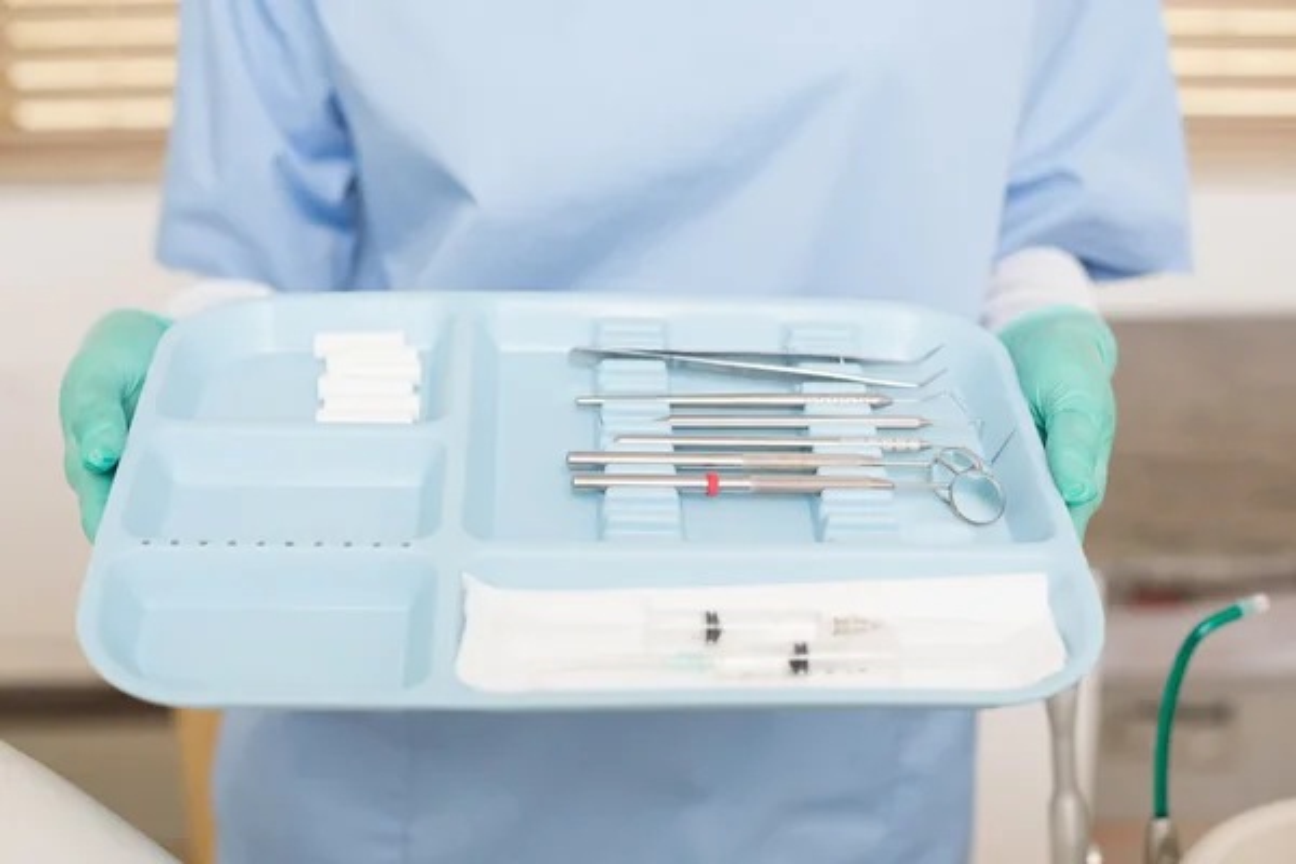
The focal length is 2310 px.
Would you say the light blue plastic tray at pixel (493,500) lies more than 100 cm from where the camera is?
no

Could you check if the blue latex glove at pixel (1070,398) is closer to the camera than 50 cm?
no

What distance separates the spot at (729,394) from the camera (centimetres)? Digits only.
87.1

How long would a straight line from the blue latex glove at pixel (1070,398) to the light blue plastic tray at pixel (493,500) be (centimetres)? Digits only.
22.2

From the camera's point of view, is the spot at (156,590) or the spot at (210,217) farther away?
spot at (210,217)

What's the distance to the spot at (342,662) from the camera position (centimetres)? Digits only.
77.5

